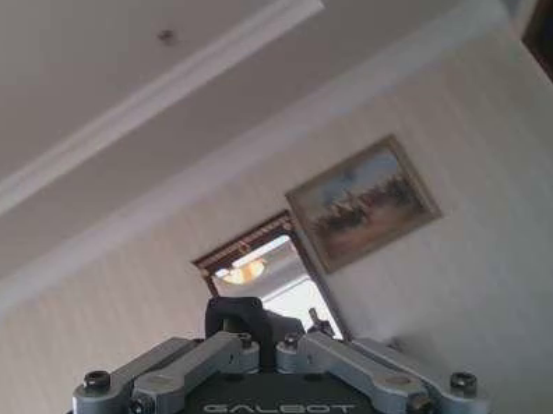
[INFO] pixel <200, 63> camera range: 9.2 feet
[INFO] camera-to-pixel <543, 123> distance: 10.9 feet
[INFO] pixel <253, 108> vs pixel <21, 350> farther: pixel <21, 350>
[INFO] viewer distance to pixel <499, 240>: 10.8 feet
[INFO] estimated depth of pixel <253, 92>: 10.5 feet
[INFO] depth reading for pixel <21, 172>: 9.6 feet
[INFO] 3D dist pixel <21, 350> to pixel <499, 240>: 11.1 feet
